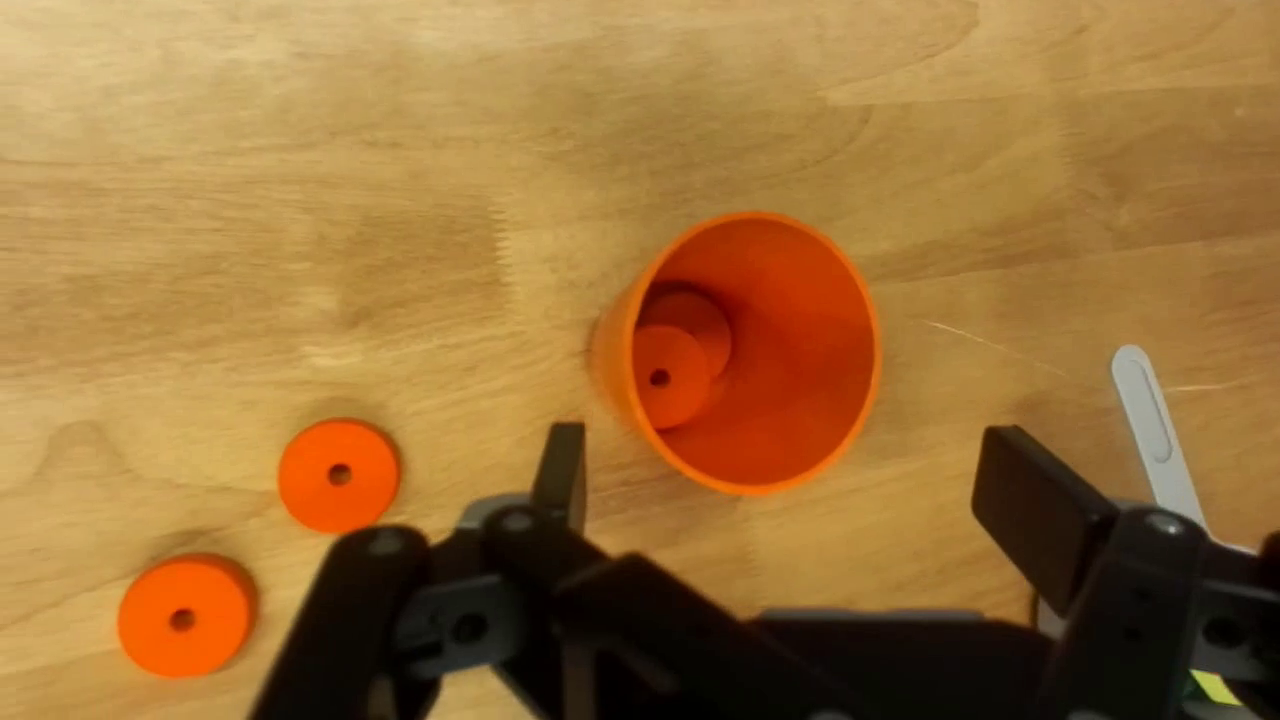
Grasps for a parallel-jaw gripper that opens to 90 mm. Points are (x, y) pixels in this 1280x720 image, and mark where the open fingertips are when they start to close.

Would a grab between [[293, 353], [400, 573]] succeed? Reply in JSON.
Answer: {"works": true}

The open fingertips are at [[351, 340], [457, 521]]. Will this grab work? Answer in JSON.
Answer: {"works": false, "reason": "slips"}

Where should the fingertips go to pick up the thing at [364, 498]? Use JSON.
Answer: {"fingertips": [[261, 423], [420, 515]]}

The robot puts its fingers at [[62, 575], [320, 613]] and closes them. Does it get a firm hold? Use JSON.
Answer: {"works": true}

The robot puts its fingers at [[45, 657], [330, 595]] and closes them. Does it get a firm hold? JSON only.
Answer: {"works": true}

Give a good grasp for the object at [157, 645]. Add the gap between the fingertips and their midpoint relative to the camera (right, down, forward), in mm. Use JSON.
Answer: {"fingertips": [[109, 553], [272, 662]], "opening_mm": 59, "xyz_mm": [-140, 77, 229]}

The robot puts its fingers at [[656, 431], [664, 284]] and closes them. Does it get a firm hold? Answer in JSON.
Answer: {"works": false, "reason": "too_narrow"}

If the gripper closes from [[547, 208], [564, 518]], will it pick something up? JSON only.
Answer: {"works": false, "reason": "slips"}

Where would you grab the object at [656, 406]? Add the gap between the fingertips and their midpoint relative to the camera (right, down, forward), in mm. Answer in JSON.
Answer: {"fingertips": [[654, 238], [667, 477]], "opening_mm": 90, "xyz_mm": [7, -2, 276]}

